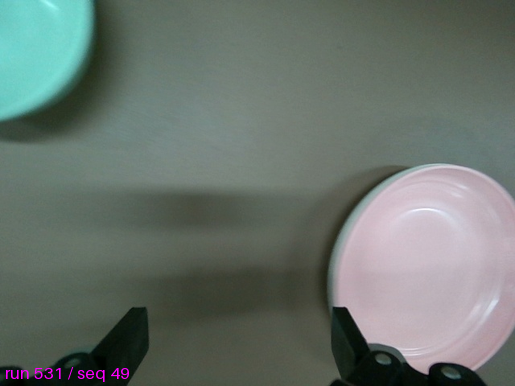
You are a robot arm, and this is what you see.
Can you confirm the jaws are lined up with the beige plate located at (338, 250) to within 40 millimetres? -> no
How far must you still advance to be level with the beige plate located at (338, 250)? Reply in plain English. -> Roughly 101 millimetres ahead of the tips.
